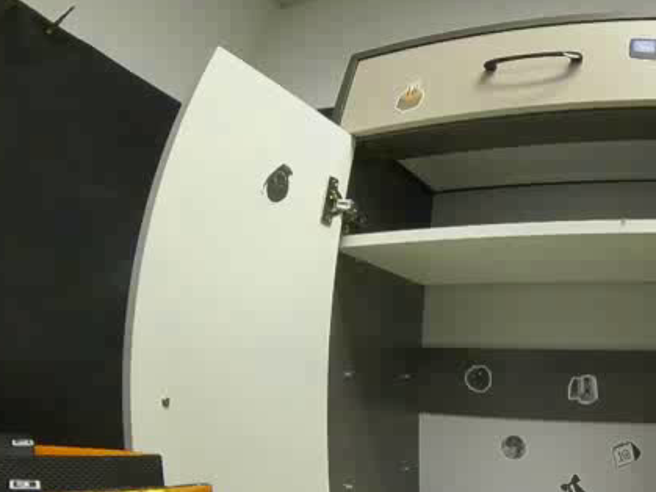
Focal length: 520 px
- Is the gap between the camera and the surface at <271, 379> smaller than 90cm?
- yep
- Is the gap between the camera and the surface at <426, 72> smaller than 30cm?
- nope
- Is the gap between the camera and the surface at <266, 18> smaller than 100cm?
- nope
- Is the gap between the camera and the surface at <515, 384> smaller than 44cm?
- nope
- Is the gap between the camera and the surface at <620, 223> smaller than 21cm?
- nope
